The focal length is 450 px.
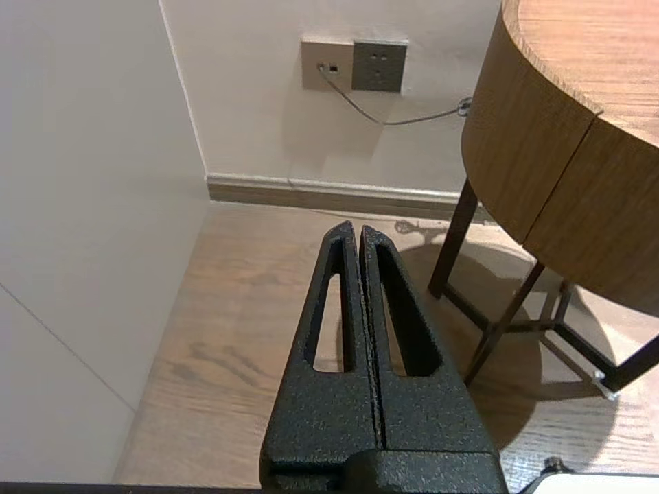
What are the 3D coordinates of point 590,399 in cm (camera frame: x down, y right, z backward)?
(25.7, 43.8, -74.8)

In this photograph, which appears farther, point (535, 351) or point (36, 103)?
point (535, 351)

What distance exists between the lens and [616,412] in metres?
0.735

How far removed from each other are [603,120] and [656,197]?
0.220ft

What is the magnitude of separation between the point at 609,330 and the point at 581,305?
63mm

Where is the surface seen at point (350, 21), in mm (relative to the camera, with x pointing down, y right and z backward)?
(-347, 31, -685)

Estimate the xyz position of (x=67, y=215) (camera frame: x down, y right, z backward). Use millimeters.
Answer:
(-37, -312, -519)

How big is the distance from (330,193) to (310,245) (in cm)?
12.1

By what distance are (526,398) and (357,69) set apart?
2.033ft

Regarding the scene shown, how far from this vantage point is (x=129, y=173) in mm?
649

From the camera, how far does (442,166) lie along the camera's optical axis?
882 millimetres

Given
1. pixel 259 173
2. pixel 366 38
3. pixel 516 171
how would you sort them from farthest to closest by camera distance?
1. pixel 259 173
2. pixel 366 38
3. pixel 516 171

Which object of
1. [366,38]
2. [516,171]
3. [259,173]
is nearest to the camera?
[516,171]

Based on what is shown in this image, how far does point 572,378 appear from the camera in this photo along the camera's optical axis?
30.43 inches

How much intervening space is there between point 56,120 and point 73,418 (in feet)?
1.207

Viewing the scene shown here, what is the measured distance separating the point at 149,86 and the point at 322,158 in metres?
0.348

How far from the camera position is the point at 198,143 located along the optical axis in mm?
901

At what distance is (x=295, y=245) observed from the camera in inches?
36.76

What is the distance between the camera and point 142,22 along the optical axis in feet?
2.129

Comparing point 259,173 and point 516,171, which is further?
point 259,173

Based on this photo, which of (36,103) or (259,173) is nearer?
(36,103)

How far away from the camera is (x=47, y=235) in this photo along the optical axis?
488 mm

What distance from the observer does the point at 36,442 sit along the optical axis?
0.487m
